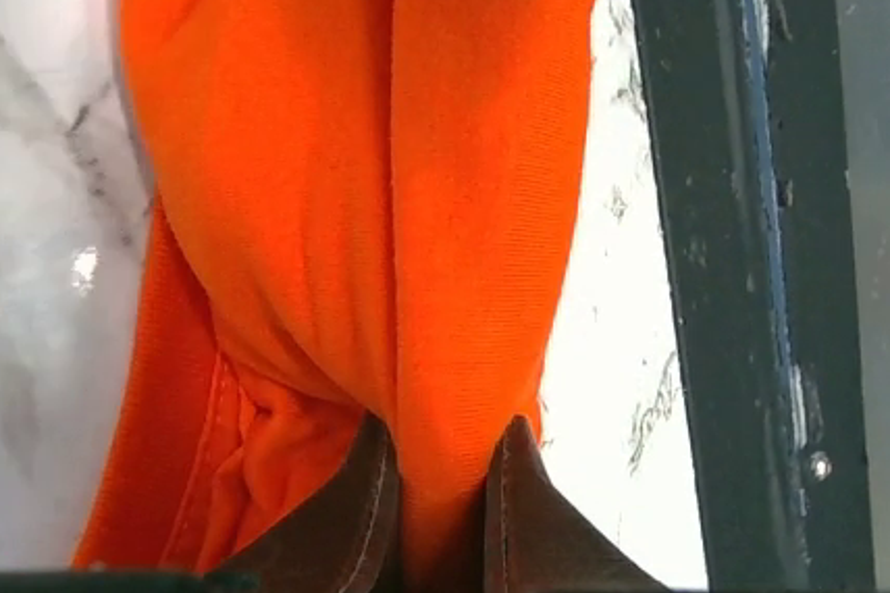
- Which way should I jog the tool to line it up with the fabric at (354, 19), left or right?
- left
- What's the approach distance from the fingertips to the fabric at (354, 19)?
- about 3.3 cm
